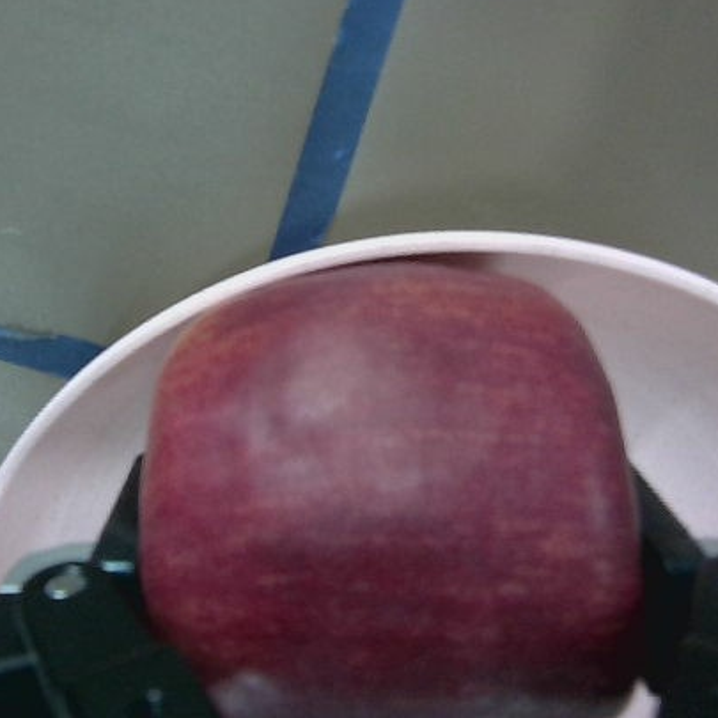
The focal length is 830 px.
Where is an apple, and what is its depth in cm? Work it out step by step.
Pixel: (389, 527)
Edge pixels: (142, 489), (632, 489)
Span in the image = 632 − 142 = 490 px
True span ≈ 7.2 cm
Distance = focal length × true span / span in the image = 830 × 7.2 / 490 = 12.2 cm
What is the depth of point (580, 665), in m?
0.111
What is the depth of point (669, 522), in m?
0.123
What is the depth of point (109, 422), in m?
0.153
